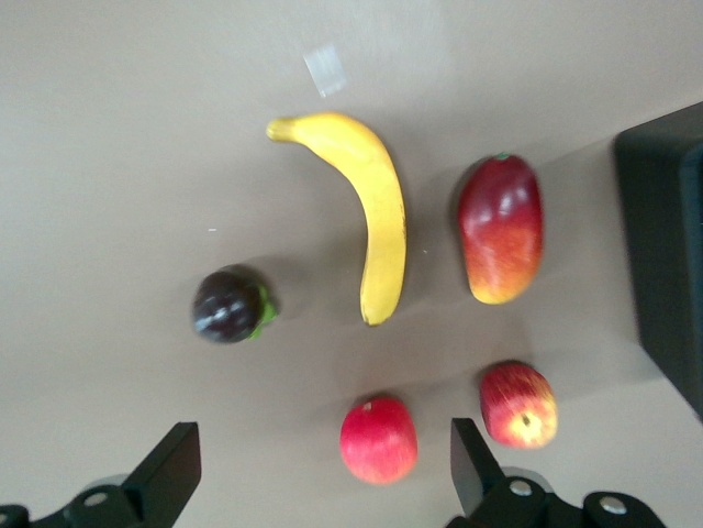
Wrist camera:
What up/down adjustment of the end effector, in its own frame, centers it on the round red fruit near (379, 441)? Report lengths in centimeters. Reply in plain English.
The up/down move of the end effector in its own frame that lines it up with the round red fruit near (379, 441) is 11.4 cm down.
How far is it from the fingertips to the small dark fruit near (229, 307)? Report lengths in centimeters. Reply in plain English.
Measured at the fingertips, my distance to the small dark fruit near (229, 307) is 20.7 cm.
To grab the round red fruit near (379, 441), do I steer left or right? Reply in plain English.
In this image, the round red fruit near (379, 441) sits on the gripper's right.
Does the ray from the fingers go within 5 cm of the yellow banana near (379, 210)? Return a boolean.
false
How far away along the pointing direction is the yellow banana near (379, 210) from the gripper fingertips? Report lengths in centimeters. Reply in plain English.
In the pointing direction, the distance still to close between the jaws and the yellow banana near (379, 210) is 17.3 cm.
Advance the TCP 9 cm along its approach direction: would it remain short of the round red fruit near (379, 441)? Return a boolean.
true
